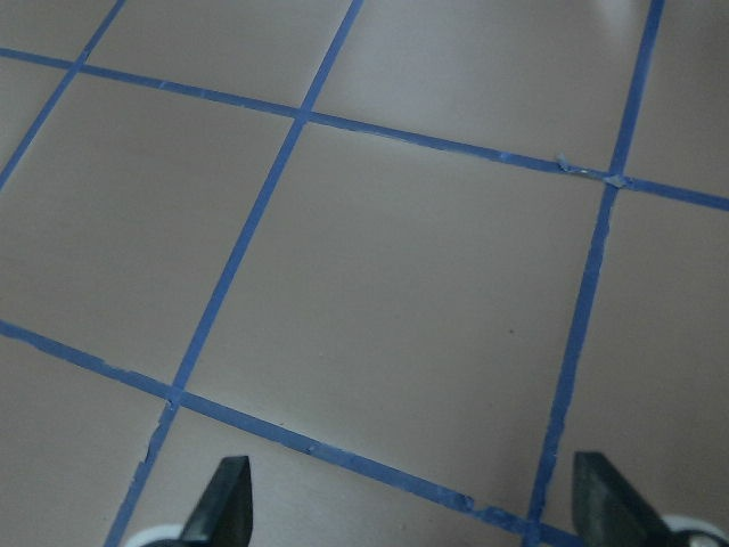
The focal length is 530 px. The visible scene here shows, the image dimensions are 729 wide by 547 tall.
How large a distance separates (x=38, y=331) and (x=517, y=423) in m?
0.35

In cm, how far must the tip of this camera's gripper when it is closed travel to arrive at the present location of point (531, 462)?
18.6

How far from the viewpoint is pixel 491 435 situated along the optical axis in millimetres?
325

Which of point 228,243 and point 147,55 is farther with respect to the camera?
point 147,55

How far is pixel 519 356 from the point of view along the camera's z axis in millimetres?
340

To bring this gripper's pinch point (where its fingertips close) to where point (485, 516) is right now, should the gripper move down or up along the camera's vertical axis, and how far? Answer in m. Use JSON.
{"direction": "down", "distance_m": 0.084}

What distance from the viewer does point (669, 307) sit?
0.34 metres

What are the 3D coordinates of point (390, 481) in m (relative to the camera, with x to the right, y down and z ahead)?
(0.014, 0.126, 0.324)

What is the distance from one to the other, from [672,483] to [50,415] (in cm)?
40.6

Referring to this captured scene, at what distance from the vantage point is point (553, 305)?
1.144ft

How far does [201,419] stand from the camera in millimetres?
356

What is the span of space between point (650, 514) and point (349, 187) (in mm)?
325

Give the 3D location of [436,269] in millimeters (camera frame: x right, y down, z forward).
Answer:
(49, -4, 370)

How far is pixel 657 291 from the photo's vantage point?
342mm

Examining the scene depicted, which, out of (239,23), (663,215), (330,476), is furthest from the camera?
(239,23)

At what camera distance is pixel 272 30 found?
47.8 cm

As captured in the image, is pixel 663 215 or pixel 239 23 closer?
pixel 663 215

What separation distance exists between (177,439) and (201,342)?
0.219 ft

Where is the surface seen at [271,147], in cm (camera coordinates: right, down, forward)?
(-7.8, -10.4, 43.0)

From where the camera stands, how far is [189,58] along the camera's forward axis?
480 mm

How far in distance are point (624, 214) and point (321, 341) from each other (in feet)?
0.74

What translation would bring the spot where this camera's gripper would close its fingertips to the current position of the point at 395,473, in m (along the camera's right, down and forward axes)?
(0.005, 0.064, 0.165)

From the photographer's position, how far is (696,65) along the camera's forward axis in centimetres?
39.9

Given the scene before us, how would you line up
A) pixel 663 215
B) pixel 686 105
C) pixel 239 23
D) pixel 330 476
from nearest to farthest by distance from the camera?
pixel 330 476
pixel 663 215
pixel 686 105
pixel 239 23

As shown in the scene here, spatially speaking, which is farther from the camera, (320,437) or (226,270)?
(226,270)

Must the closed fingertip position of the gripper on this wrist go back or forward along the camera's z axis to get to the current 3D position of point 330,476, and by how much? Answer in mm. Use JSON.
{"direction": "forward", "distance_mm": 170}

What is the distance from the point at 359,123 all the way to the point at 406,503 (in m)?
0.28
